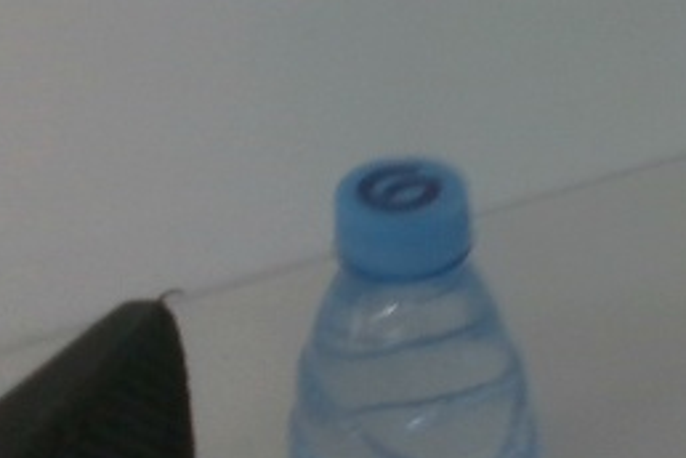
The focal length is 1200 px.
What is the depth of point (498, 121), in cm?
55.2
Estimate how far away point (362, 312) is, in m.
0.277
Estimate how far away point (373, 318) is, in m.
0.276
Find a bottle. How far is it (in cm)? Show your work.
Location: (413, 446)
Edge pixels: (301, 355), (517, 355)
Apparent size = 517 − 301 = 216 px
Real size ≈ 5.4 cm
Depth = focal length × real size / apparent size = 1200 × 5.4 / 216 = 30.0 cm
